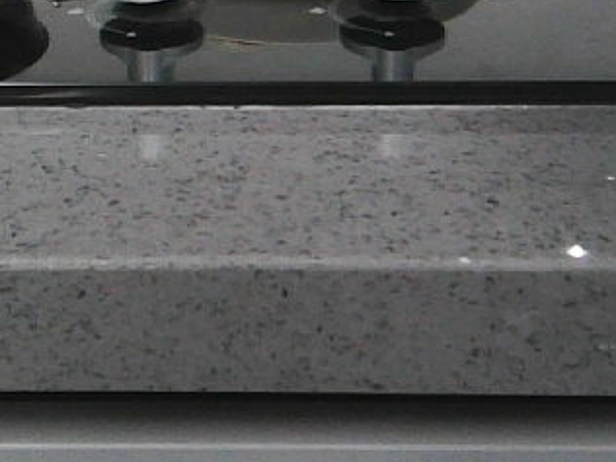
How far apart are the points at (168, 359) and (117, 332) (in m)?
0.015
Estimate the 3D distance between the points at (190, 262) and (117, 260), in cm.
1.8
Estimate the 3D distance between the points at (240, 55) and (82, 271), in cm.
63.7
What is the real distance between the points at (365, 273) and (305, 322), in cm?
2.0
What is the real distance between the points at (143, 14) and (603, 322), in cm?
19.9
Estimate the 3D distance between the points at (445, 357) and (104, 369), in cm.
8.6
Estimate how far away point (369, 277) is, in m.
0.232
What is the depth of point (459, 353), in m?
0.240
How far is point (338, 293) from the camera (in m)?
0.234
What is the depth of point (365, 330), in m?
0.238
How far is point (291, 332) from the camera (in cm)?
23.9
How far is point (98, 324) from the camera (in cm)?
23.9
